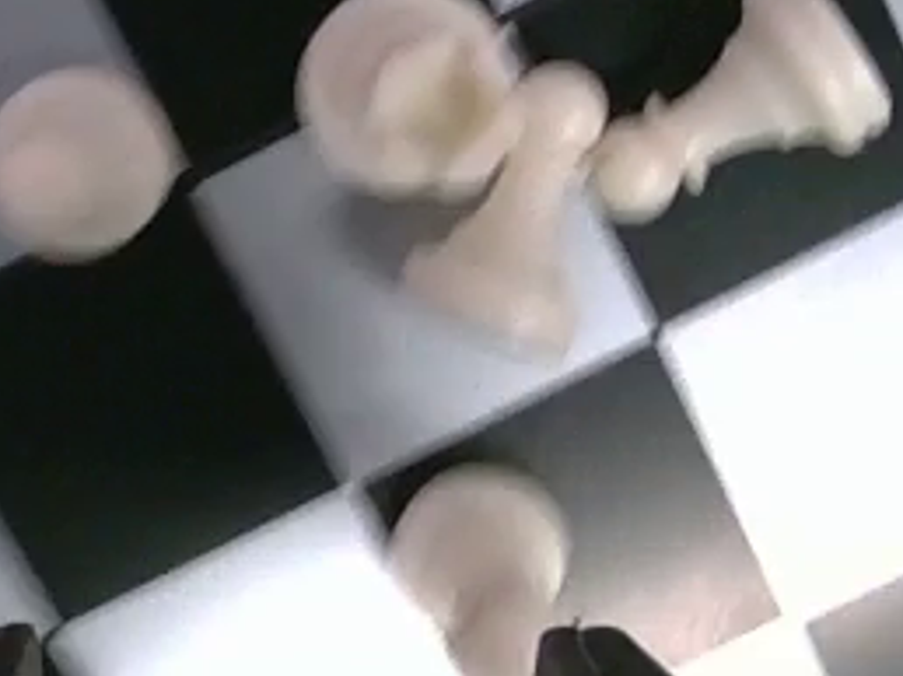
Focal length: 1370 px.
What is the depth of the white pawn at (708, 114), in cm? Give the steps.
Real size ≈ 2.4 cm
Endpoints: (593, 172), (859, 39)
Apparent size = sqrt((859 - 593)^2 + (172 - 39)^2) = 297 px
Distance from the camera = focal length * real size / apparent size = 1370 * 2.4 / 297 = 11.1 cm
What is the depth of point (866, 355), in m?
0.13
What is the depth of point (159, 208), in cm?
12.4
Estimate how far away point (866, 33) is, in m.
0.12
